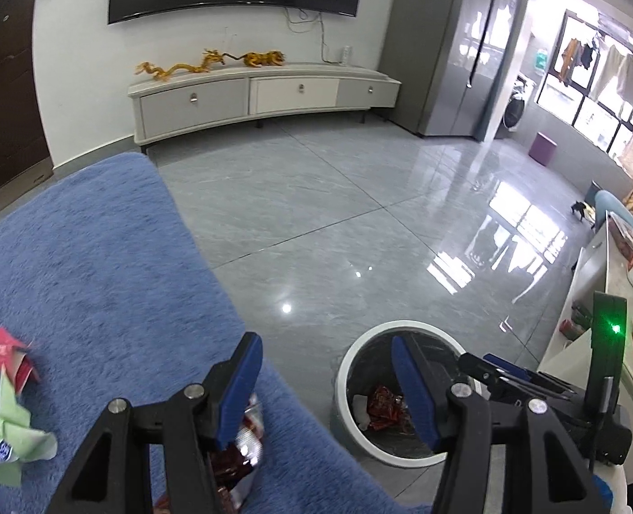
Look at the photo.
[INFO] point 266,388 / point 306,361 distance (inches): 20.2
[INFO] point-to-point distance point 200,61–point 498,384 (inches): 69.2
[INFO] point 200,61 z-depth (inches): 46.3
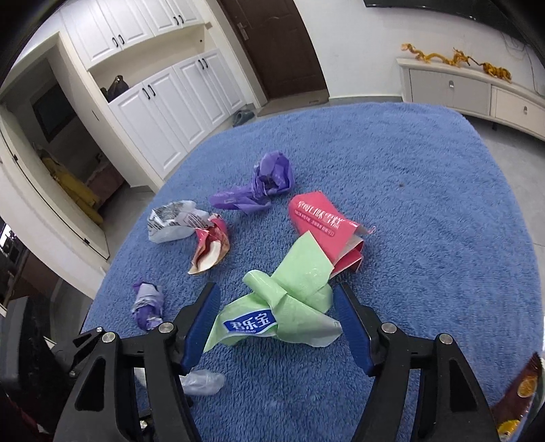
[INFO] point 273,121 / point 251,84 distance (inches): 87.5
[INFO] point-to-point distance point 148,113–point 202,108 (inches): 23.7
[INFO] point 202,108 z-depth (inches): 67.6
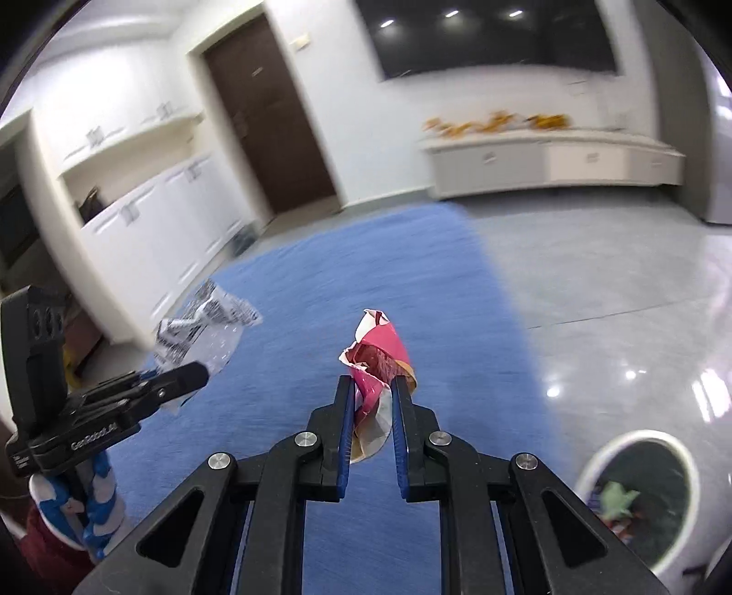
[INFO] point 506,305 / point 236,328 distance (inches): 8.9
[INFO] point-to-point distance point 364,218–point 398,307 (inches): 63.1
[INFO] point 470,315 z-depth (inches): 9.8
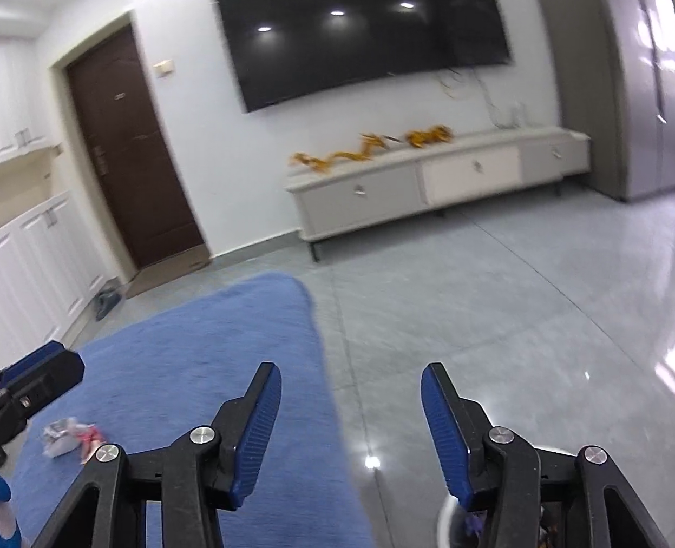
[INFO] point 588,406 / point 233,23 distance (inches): 82.1
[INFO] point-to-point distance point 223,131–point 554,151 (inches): 73.2
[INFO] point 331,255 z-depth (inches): 67.8
